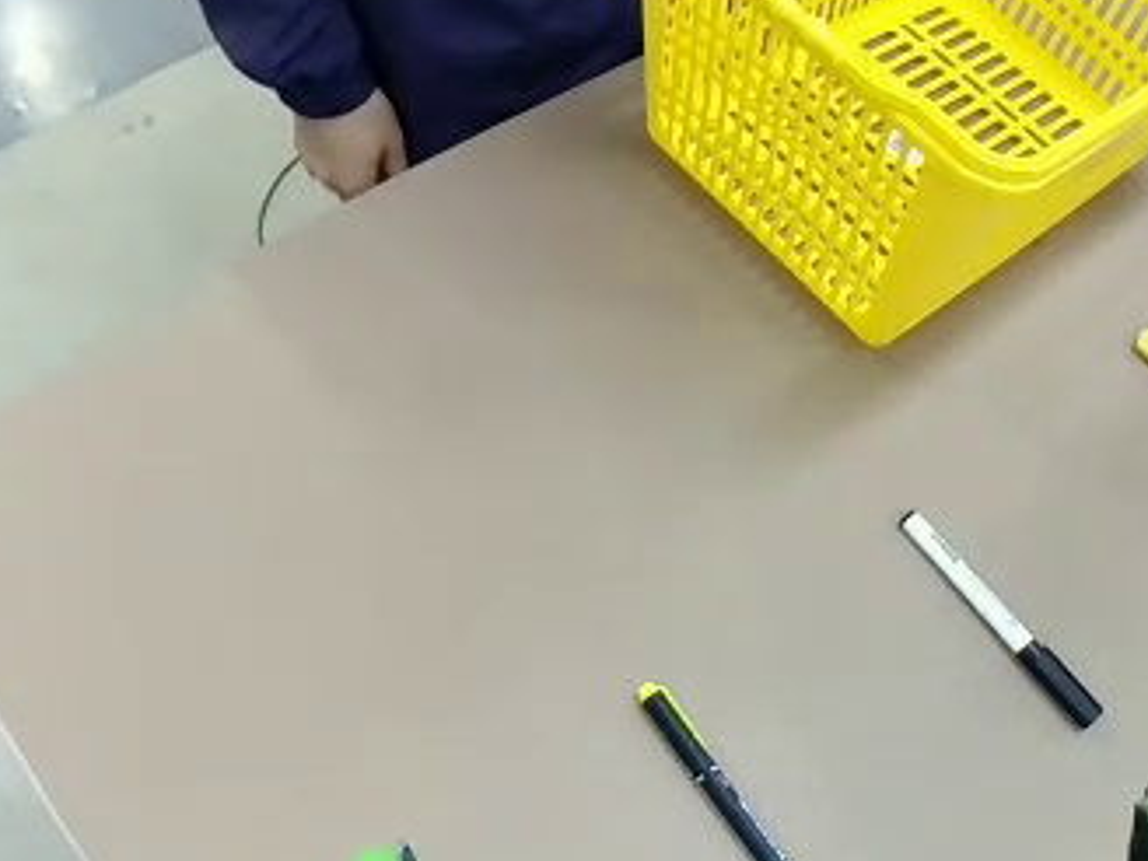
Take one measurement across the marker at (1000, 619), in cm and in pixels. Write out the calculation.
Actual span ≈ 13.7 cm
Edges: (904, 516), (1094, 721)
Span in the image = √((1094 - 904)² + (721 - 516)²) = 280 px
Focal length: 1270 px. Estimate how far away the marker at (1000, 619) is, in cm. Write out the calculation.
Depth = focal length · actual span / span in the image = 1270 · 13.7 / 280 = 62.1 cm
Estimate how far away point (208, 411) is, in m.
0.580
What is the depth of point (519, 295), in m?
0.644
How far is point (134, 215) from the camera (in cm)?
169.9
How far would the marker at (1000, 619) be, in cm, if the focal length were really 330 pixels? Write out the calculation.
Depth = focal length · actual span / span in the image = 330 · 13.7 / 280 = 16.1 cm
